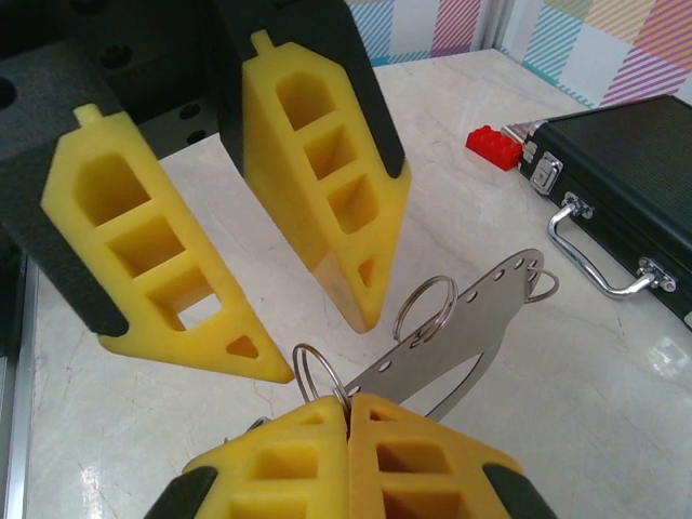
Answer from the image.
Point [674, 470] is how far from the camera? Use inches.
10.9 in
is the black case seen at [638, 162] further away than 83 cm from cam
no
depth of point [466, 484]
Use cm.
5.8 cm
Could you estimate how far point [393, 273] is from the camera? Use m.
0.385 m
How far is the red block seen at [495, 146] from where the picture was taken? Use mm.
497 mm
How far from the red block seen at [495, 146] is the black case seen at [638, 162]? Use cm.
14.6 cm
